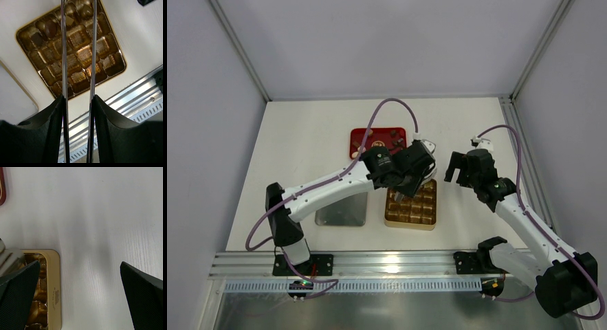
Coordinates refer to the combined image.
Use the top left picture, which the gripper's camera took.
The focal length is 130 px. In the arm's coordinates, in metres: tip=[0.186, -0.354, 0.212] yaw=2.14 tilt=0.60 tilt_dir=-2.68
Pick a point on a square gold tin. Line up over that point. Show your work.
Square gold tin: at (108, 46)
Spot straight below the gripper: (73, 68)
Gap right in the image ≈ 0.083 m
Gap up in the image ≈ 0.054 m
Image right, in the arm's axes = (cos(yaw), sin(yaw)) = (cos(2.14), sin(2.14)) = (-0.539, 0.842)
Image up, in the arm's axes = (-sin(yaw), cos(yaw)) = (-0.842, -0.539)
Move = gap right × image right + gap up × image up = 0.083 × (-0.539, 0.842) + 0.054 × (-0.842, -0.539) = (-0.090, 0.041) m
Target = tip + move = (0.186, -0.354) + (-0.090, 0.041) = (0.096, -0.313) m
Length of the move = √((-0.090)² + 0.041²) = 0.099 m
Lined up already (within 0.02 m)? 0.099 ≥ 0.02, so no
